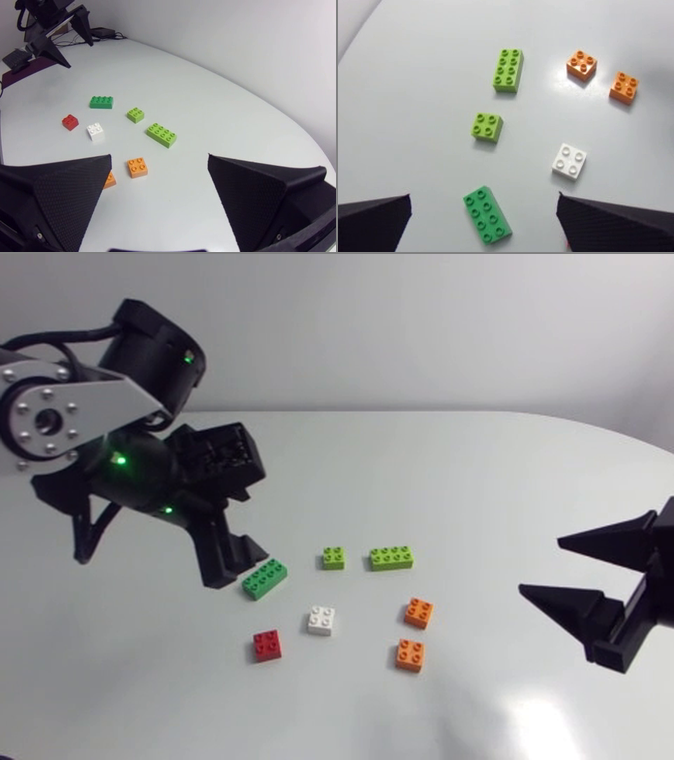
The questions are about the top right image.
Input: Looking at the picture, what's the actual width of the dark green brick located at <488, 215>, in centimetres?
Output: 3.6 cm
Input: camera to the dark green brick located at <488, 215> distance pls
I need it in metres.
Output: 0.256 m
